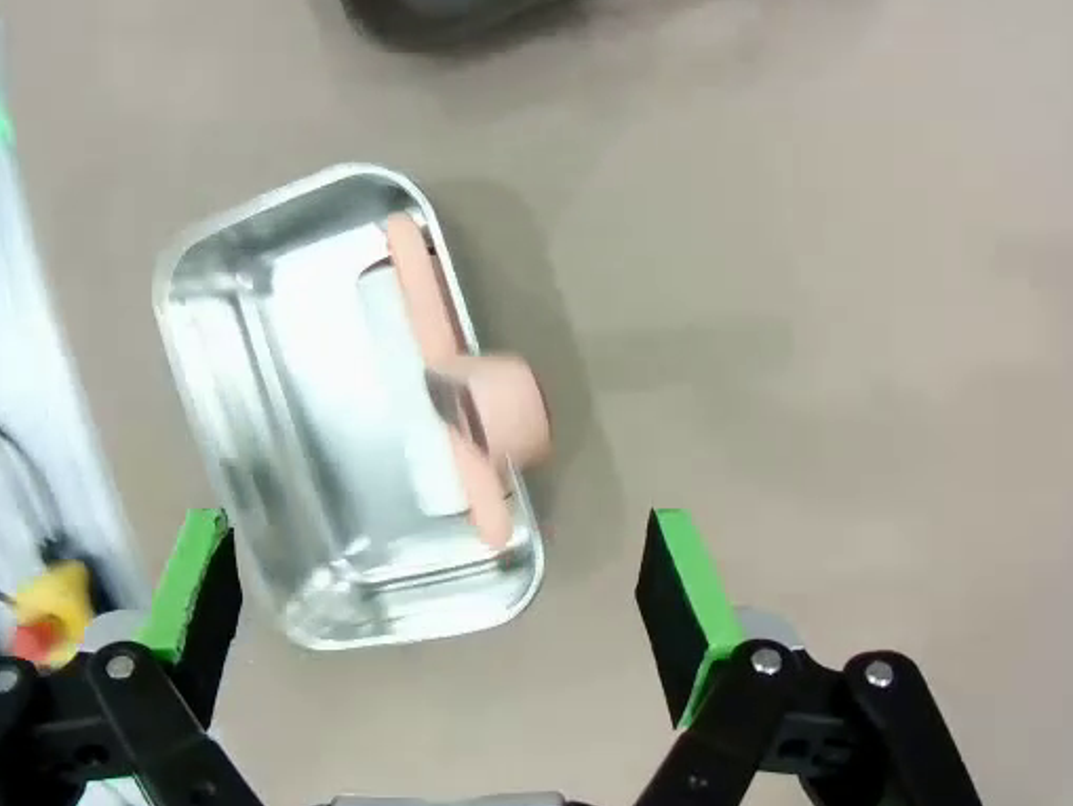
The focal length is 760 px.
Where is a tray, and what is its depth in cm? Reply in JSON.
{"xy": [279, 306], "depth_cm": 35.4}
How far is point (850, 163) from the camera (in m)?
0.281
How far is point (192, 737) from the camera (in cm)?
7.8
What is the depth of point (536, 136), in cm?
31.5
